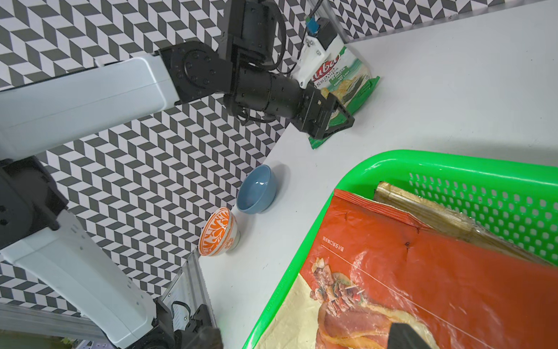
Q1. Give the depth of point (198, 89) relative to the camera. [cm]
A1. 31.4 cm

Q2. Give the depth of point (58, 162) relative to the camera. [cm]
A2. 52.1 cm

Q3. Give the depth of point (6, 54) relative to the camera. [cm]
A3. 44.7 cm

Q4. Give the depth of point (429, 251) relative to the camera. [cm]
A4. 16.7 cm

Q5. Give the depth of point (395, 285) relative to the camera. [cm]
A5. 17.0 cm

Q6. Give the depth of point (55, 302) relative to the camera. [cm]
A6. 56.8 cm

